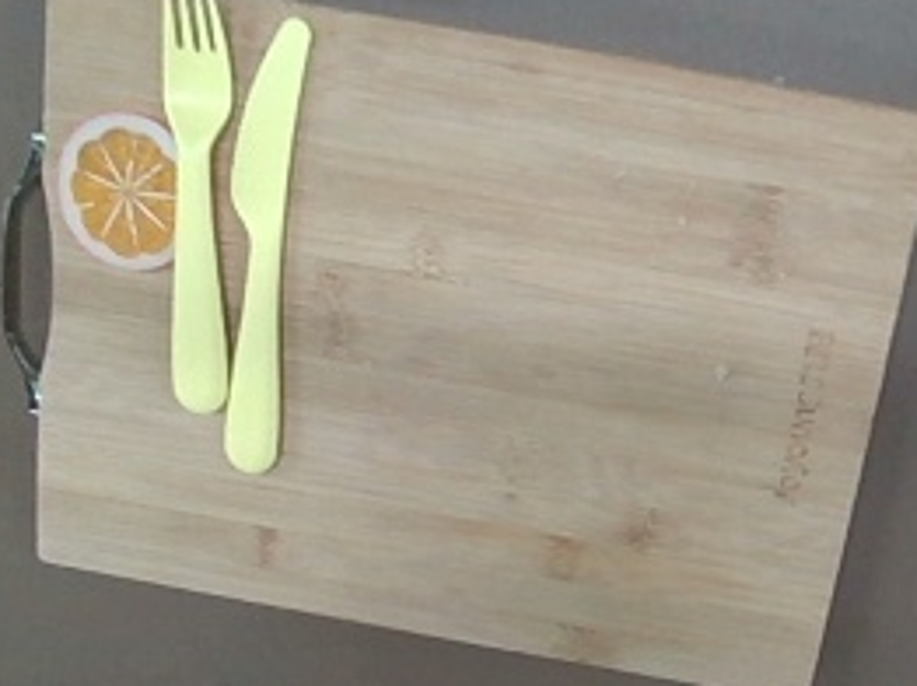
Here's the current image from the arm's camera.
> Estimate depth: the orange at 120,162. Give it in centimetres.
50.8
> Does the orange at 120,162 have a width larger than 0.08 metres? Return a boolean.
false
